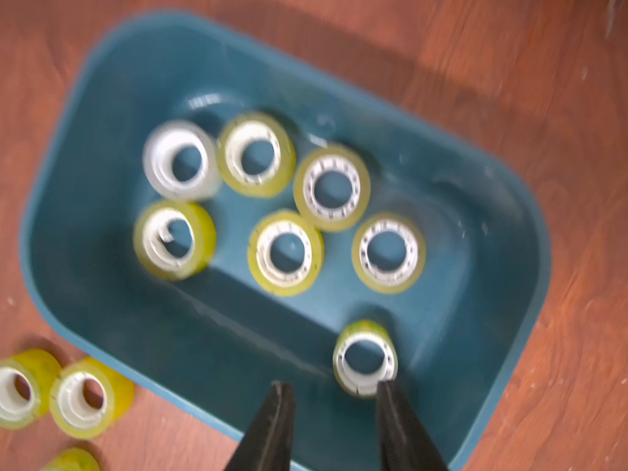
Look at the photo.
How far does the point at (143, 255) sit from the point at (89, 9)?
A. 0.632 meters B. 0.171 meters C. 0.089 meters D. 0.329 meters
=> B
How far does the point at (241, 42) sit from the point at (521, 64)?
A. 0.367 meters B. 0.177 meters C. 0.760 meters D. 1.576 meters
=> B
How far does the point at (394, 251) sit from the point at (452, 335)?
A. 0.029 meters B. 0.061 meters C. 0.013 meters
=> B
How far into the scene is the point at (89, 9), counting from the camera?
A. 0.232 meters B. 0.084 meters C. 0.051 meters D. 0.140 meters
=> A
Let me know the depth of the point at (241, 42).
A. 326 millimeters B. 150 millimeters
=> B
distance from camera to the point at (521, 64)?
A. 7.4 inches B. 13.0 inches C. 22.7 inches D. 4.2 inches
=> A
